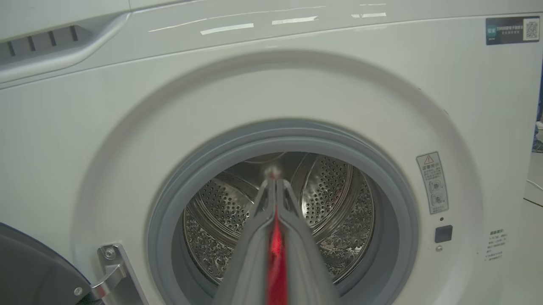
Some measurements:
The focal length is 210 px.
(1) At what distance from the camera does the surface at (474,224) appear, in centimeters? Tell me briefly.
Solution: From the lens, the surface at (474,224) is about 23.5 centimeters away.
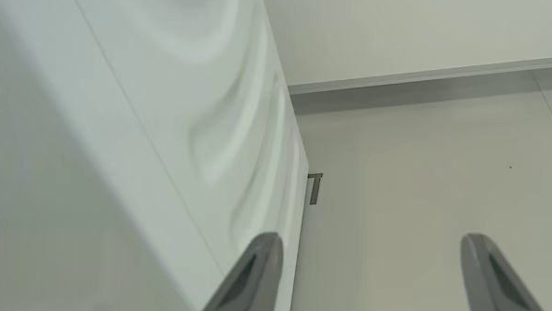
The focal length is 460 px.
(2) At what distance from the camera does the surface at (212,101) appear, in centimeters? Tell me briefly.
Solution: From the lens, the surface at (212,101) is about 44.5 centimeters away.
